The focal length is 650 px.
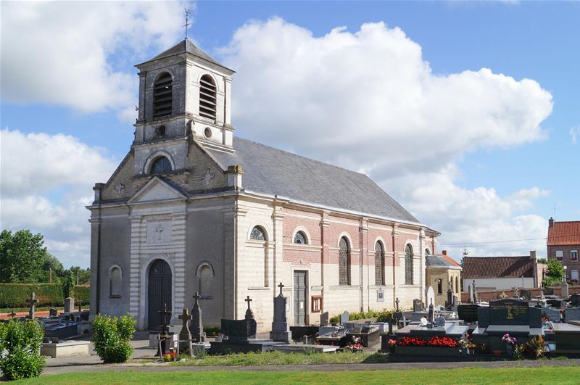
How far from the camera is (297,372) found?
51.8ft

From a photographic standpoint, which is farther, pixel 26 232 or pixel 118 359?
pixel 26 232

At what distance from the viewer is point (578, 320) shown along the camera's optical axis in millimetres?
26109

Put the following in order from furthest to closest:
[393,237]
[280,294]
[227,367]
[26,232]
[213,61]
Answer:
[26,232] → [393,237] → [213,61] → [280,294] → [227,367]

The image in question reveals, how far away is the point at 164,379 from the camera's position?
1528 cm

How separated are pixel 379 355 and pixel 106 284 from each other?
682 inches

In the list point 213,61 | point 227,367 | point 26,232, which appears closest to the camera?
point 227,367

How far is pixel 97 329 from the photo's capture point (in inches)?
759

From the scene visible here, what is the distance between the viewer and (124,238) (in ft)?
104

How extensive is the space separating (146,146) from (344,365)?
17.6 metres

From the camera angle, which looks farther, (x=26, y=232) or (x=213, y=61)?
(x=26, y=232)

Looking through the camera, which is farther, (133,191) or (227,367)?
(133,191)

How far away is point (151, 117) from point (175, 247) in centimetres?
656

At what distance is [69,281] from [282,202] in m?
26.8

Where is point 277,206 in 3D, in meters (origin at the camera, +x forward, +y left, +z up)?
(30.36, 0.59, -0.65)

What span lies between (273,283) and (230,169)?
5.72m

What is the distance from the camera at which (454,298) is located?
43312mm

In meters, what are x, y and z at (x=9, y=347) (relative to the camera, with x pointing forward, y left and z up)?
(16.58, 7.17, -3.97)

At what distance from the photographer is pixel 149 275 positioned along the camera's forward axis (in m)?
30.4

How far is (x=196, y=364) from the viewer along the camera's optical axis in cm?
1880

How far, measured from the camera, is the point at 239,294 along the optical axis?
90.5 ft

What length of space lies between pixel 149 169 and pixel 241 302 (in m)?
8.30

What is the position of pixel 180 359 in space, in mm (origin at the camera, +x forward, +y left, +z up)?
(20328, 3425, -5234)
